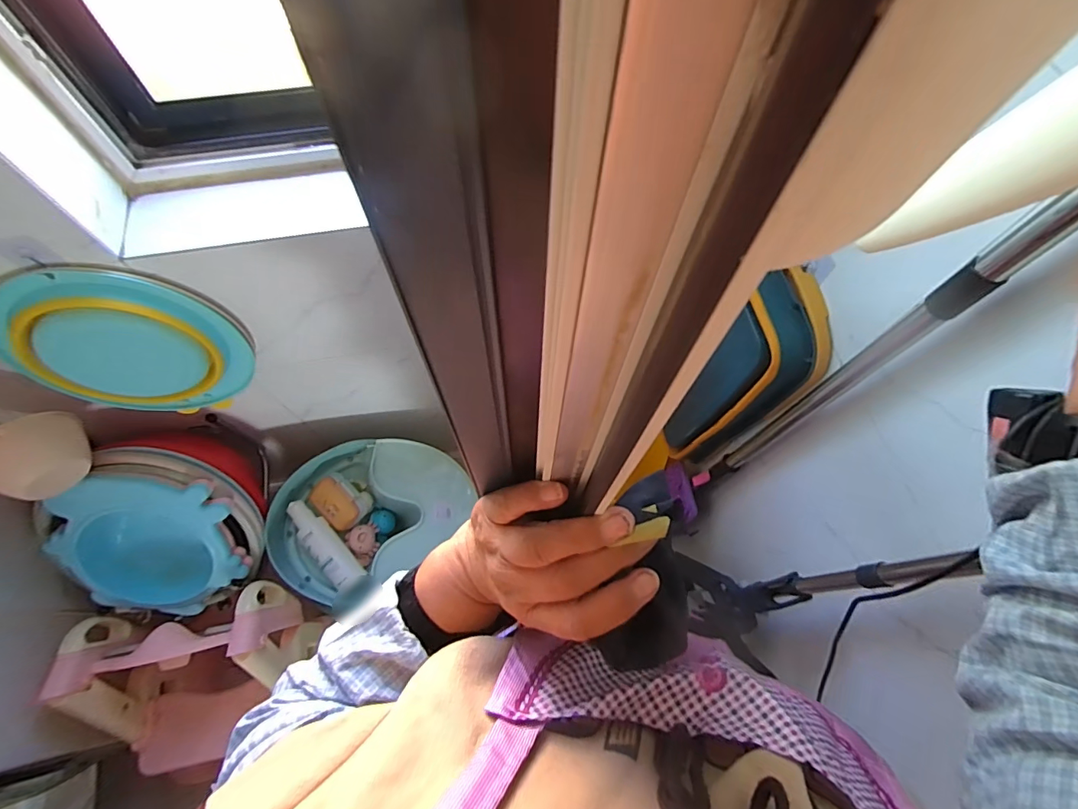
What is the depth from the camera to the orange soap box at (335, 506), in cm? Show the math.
Edge pixels: (316, 482), (360, 521)
Real size parallel to the image plane ≈ 13.3 cm
Size in pixels = √((360 − 316)² + (521 − 482)²) = 59 px
Focal length ≈ 480 px
Distance from the camera = focal length × real size ÷ size in pixels = 480 × 13.3 ÷ 59 = 108.2 cm
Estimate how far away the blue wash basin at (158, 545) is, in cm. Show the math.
Edge pixels: (41, 546), (250, 568)
Real size parallel to the image plane ≈ 41.1 cm
Size in pixels = √((250 − 41)² + (568 − 546)²) = 210 px
Distance from the camera = focal length × real size ÷ size in pixels = 480 × 41.1 ÷ 210 = 93.9 cm
